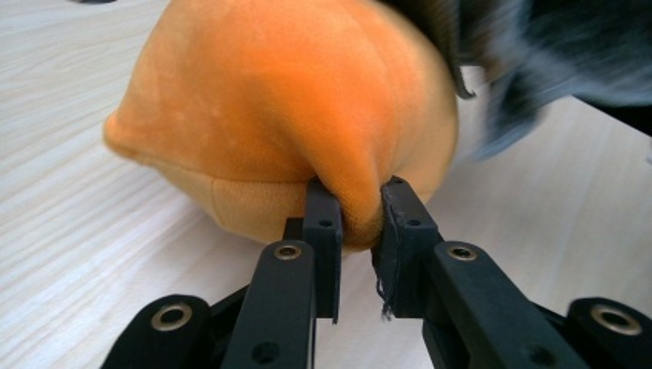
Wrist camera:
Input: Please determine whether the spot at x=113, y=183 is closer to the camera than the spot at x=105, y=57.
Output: yep
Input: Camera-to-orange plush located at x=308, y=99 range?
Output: 78 millimetres
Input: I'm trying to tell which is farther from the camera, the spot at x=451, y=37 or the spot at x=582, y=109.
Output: the spot at x=582, y=109
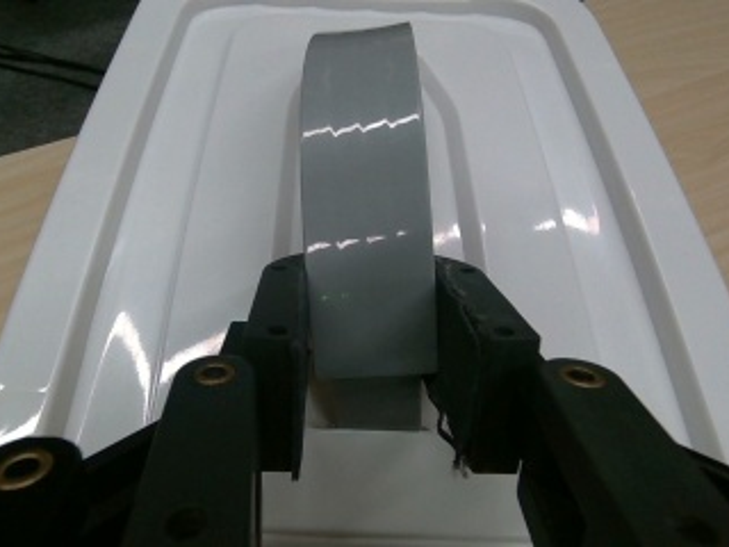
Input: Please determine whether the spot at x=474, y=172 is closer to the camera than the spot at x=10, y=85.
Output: yep
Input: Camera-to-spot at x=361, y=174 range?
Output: 112 millimetres
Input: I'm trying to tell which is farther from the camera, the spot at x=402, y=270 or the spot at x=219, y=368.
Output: the spot at x=402, y=270
